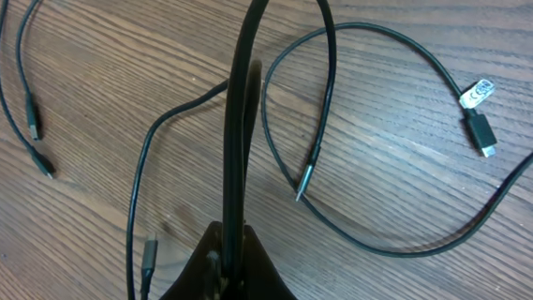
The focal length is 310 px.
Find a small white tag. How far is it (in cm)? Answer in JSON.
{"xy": [481, 90], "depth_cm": 19.5}
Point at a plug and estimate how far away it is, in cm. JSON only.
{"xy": [480, 130], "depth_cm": 19.5}
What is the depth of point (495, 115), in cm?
20.0
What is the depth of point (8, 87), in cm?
32.5
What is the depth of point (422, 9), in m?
0.22
